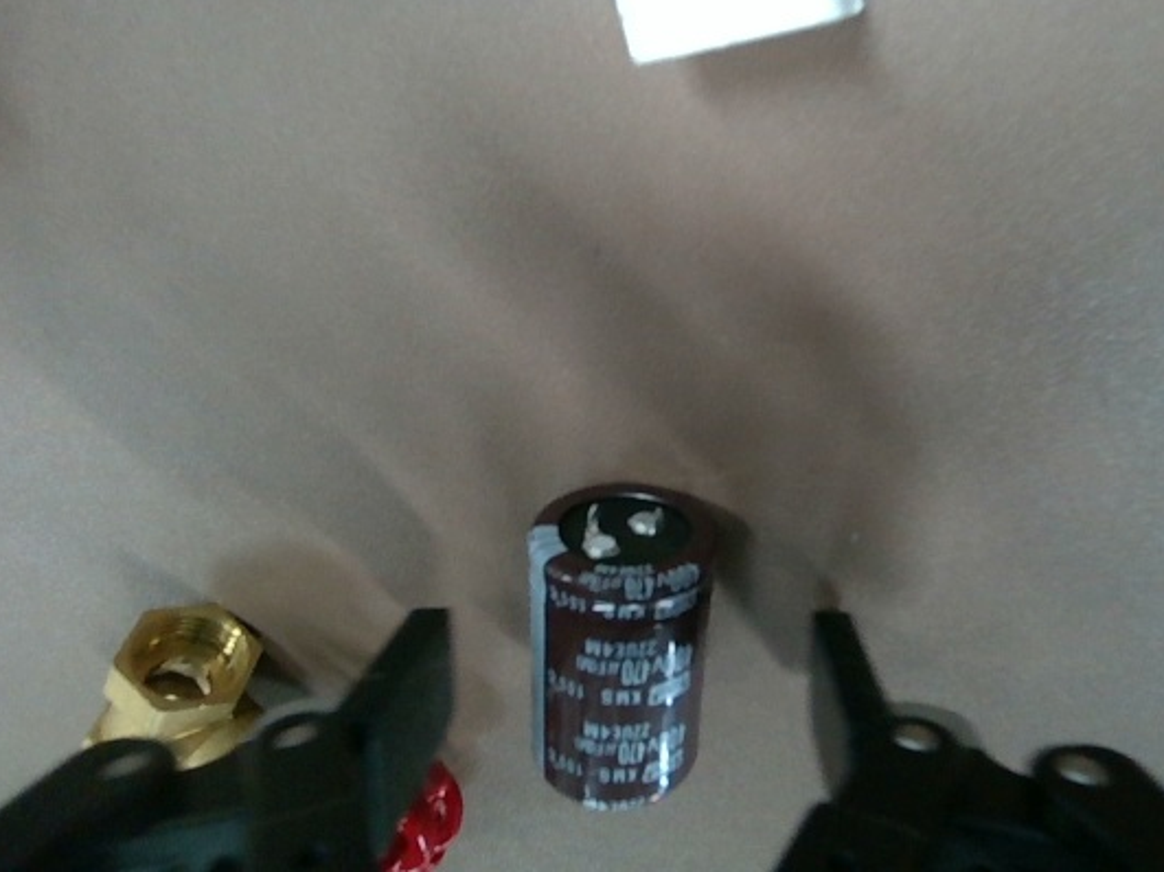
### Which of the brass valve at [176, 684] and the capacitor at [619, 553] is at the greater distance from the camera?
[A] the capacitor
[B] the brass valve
[B]

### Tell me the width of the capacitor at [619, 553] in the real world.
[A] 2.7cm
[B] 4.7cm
[A]

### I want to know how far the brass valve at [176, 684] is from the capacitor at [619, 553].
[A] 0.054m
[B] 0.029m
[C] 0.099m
[C]

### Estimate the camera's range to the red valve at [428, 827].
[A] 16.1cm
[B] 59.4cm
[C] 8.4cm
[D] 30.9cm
[A]

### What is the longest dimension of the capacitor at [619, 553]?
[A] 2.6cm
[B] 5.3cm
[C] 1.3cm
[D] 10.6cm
[B]

